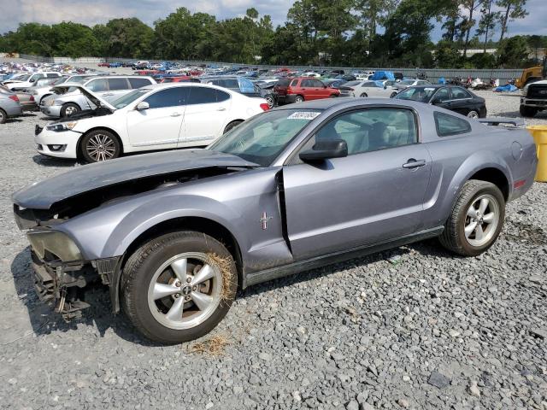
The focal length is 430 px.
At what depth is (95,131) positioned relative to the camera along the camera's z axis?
27.4ft

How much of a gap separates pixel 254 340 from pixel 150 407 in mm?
817

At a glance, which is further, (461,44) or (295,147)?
(461,44)

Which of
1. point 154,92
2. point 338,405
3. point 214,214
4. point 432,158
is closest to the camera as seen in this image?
point 338,405

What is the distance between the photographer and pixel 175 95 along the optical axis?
8.88 meters

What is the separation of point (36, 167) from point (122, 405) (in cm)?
750

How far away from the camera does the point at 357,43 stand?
74000mm

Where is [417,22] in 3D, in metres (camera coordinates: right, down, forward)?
(22.59, -28.62, 66.88)

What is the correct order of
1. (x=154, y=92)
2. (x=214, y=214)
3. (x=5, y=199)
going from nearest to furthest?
(x=214, y=214) < (x=5, y=199) < (x=154, y=92)

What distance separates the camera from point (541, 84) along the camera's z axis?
1543 centimetres

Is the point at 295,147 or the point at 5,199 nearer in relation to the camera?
the point at 295,147

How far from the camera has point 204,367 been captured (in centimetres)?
266

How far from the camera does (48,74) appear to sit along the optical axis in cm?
2714

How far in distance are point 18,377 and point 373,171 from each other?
2.79m

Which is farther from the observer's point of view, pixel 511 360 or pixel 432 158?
pixel 432 158

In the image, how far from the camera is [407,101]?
12.8 ft

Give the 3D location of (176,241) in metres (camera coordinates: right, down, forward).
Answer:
(-0.62, 0.23, 2.71)

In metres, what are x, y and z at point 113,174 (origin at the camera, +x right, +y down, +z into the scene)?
(-1.18, -0.22, 3.14)

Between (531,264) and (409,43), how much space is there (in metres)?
71.4

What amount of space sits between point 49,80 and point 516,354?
83.2 ft

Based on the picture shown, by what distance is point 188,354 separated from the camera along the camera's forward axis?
2.79 metres

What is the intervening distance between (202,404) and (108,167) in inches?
79.1

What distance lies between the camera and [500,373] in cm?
255
